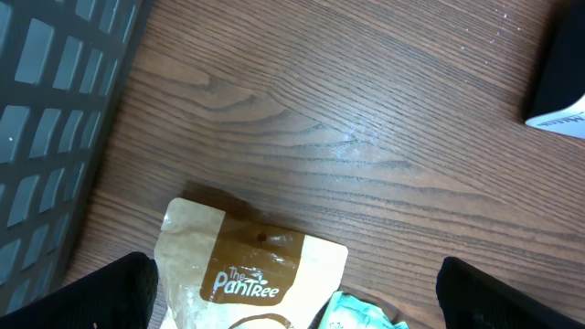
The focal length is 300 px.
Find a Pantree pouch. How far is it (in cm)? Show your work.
Pixel: (250, 273)
Edge pixels: (154, 256), (323, 305)
Apparent size = sqrt((323 - 154)^2 + (305 - 256)^2) = 176 px
True size: about 14.3 cm
Depth = focal length * true size / apparent size = 300 * 14.3 / 176 = 24.4 cm
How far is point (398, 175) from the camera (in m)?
0.26
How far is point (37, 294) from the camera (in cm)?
19.6
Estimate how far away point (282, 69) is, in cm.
24.6
